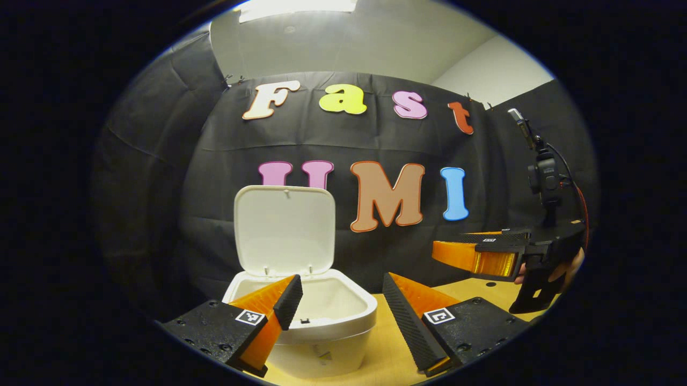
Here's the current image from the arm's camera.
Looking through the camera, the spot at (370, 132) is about 27.1 in away.
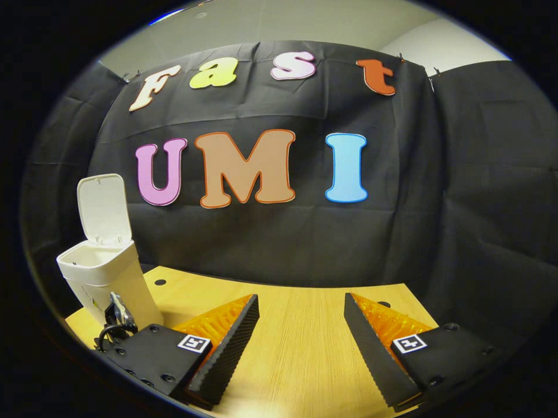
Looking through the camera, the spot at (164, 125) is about 26.3 in away.
